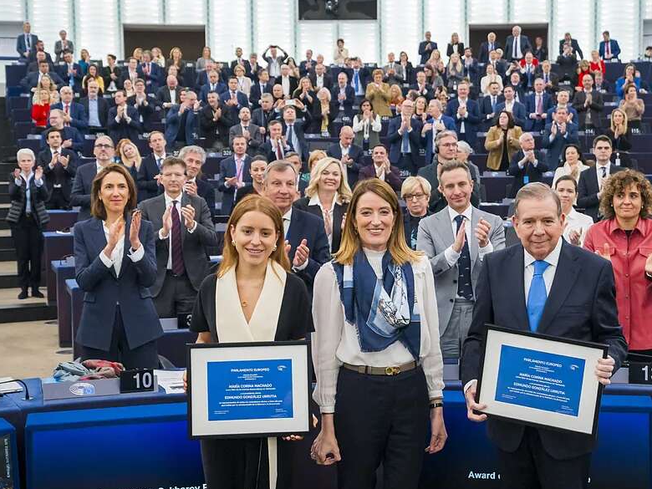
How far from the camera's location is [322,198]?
501 centimetres

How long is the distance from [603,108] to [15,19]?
47.1 feet

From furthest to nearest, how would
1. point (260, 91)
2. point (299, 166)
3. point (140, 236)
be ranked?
point (260, 91) → point (299, 166) → point (140, 236)

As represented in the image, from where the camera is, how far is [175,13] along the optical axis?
69.0 feet

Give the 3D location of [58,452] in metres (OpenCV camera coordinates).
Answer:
(-0.90, 0.70, 2.99)

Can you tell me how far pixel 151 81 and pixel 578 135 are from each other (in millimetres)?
7149

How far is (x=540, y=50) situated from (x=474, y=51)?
15.7ft

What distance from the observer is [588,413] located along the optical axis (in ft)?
8.14

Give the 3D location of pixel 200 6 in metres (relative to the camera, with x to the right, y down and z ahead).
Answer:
(-3.04, -5.78, 21.04)

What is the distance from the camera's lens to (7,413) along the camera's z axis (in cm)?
306

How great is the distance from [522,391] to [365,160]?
786cm

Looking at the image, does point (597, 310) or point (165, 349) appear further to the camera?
point (165, 349)

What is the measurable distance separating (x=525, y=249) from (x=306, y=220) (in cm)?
162

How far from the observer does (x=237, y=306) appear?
2840 mm

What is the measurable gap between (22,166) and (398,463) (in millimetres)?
6800

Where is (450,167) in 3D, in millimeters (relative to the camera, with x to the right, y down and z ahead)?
(606, -373, 4146)

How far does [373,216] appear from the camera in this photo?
9.08 feet

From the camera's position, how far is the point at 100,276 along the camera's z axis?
12.8 ft

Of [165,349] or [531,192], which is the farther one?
[165,349]

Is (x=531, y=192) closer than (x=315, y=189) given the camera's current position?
Yes

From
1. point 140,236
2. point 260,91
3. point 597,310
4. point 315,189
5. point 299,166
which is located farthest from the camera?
point 260,91

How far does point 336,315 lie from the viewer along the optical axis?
2.80m

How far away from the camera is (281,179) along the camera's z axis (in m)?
4.07
